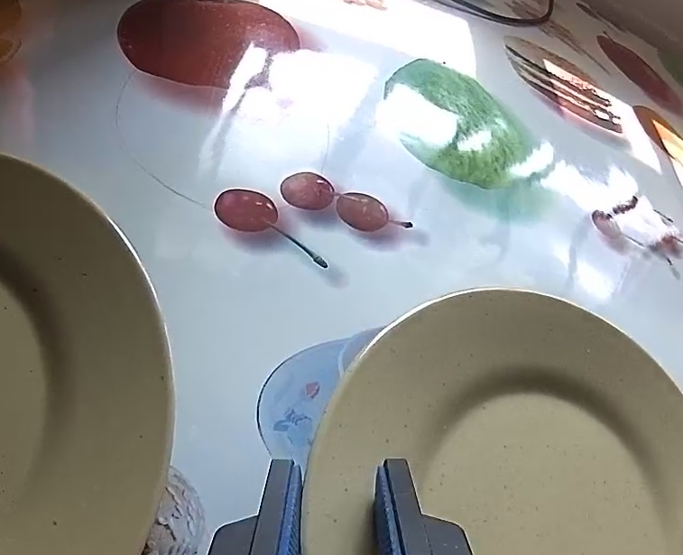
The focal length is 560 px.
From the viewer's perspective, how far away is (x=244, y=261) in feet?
0.551

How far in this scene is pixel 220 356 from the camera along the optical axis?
0.148m

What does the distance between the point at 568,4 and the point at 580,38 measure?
7.8 centimetres

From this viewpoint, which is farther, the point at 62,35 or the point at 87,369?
the point at 62,35

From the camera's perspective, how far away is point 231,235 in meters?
0.172

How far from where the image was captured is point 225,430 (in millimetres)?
137

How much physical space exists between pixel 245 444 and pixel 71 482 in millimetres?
47

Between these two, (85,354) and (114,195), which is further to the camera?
(114,195)

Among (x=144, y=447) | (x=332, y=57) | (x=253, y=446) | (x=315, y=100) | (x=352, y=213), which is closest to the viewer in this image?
(x=144, y=447)

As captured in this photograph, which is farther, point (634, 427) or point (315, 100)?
point (315, 100)

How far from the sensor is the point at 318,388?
6.03 inches

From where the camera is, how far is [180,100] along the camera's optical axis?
19.9 cm

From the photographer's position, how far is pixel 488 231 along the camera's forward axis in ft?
0.701

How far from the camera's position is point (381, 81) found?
0.813 ft

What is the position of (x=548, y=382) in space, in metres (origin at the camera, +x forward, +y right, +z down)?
(0.162, 0.064, 0.031)

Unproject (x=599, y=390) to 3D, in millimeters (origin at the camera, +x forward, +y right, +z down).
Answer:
(164, 84, 35)

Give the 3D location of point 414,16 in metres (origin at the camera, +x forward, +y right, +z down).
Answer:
(0.303, 0.043, -0.156)

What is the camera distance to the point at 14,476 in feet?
0.346

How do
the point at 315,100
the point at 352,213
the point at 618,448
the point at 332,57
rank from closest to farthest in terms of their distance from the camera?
the point at 618,448 → the point at 352,213 → the point at 315,100 → the point at 332,57

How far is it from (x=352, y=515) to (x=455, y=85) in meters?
0.223

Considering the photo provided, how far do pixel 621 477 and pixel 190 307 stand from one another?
5.64 inches

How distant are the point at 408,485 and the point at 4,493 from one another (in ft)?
0.300

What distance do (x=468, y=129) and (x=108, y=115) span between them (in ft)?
0.518
